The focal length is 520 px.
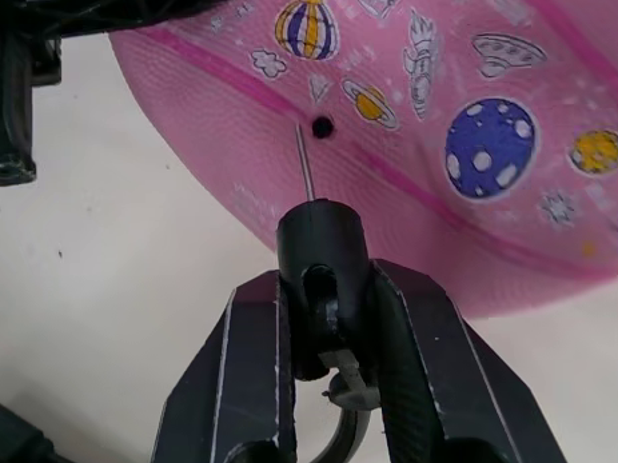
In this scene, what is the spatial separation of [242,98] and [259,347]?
10.2cm

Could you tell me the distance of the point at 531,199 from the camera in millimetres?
125

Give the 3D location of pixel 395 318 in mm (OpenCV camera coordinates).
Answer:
(13, 13, 80)

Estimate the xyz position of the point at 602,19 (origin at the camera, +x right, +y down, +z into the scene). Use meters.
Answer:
(0.061, -0.044, 0.113)

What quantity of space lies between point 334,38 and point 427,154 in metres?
0.04

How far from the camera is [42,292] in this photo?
0.21 metres

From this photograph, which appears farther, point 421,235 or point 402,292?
point 421,235

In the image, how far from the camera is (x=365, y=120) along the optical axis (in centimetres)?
14.6

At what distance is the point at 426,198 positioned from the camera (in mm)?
141

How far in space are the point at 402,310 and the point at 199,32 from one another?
0.370 ft

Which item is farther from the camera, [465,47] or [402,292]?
[465,47]

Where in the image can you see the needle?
[304, 162]

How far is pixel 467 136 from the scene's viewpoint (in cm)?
13.1

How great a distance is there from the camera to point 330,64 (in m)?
0.15

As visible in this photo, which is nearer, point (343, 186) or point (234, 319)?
point (234, 319)

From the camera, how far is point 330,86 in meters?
0.15

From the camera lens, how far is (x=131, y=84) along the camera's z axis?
169 mm

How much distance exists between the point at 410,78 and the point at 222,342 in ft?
0.31
